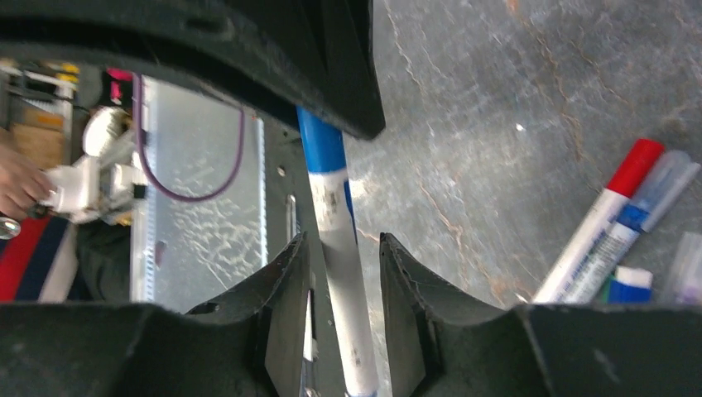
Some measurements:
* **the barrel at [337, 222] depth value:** 13.2 centimetres
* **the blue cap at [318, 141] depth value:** 12.4 centimetres
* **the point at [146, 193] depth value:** 67.9 centimetres
